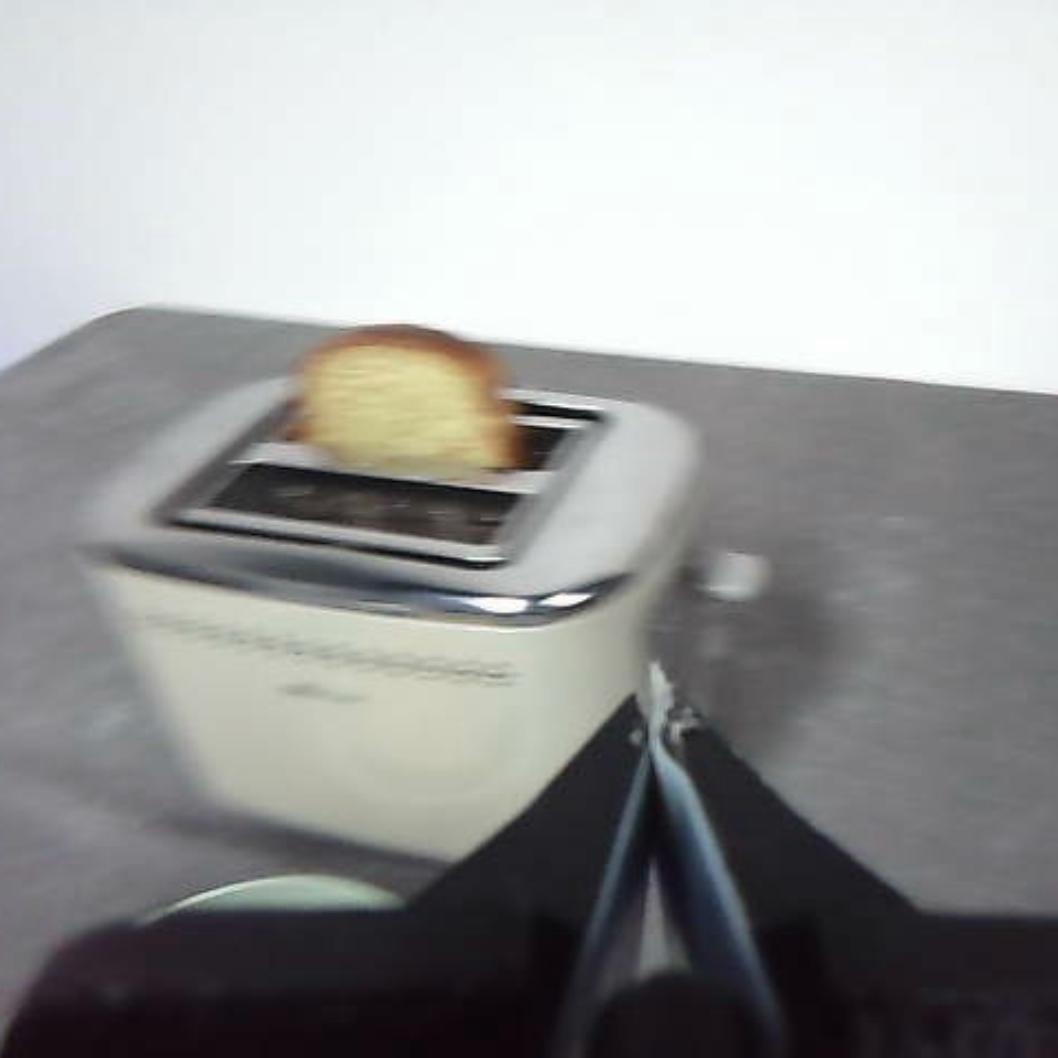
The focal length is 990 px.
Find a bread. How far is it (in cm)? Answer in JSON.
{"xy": [397, 397], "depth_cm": 42.4}
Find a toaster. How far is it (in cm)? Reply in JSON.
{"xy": [378, 655], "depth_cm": 37.8}
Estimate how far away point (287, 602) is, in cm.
37.4
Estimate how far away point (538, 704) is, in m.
0.38
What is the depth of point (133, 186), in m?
0.94
